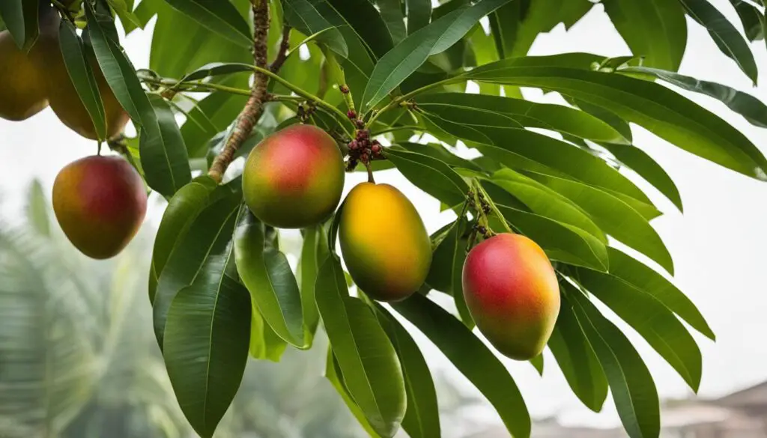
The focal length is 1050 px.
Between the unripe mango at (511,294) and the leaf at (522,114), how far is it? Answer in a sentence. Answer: The estimated distance from the unripe mango at (511,294) to the leaf at (522,114) is 6.9 inches.
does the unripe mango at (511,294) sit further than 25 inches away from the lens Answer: yep
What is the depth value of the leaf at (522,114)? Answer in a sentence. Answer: Looking through the camera, the leaf at (522,114) is about 35.8 inches away.
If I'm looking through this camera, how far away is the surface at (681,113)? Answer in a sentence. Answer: The scene depth at the surface at (681,113) is 35.0 inches.
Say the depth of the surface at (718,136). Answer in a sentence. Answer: The depth of the surface at (718,136) is 34.7 inches.
